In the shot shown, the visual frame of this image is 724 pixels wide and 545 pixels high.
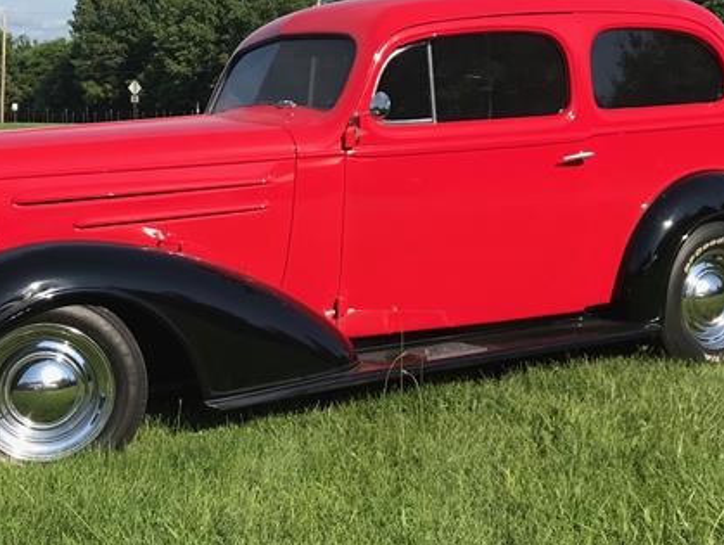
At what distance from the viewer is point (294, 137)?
416cm

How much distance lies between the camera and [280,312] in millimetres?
3872

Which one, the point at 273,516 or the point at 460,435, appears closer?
the point at 273,516

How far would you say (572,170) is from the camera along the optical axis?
4.67 meters

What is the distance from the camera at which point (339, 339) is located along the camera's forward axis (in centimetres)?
399

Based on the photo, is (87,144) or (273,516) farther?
(87,144)

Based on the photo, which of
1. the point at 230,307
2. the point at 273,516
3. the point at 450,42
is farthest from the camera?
the point at 450,42

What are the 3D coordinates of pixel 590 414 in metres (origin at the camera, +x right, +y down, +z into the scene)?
(0.95, 0.59, 4.01)

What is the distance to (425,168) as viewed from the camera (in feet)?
14.2

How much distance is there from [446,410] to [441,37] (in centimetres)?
172

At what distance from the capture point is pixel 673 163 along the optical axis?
498 centimetres

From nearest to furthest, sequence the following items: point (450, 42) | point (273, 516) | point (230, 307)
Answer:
point (273, 516)
point (230, 307)
point (450, 42)

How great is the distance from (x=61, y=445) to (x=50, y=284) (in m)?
0.65

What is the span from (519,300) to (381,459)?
1.41 m

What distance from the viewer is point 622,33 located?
4936mm

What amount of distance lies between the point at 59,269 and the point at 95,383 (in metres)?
0.49

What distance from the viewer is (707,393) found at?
169 inches

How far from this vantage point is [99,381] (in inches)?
145

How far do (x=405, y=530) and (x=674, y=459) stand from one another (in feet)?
3.75

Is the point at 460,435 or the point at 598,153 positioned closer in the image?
the point at 460,435

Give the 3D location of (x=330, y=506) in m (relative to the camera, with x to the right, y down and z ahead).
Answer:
(-0.10, 0.77, 3.17)

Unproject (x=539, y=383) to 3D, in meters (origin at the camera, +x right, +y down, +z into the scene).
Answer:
(0.85, 0.53, 4.57)

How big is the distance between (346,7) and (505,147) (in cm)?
105
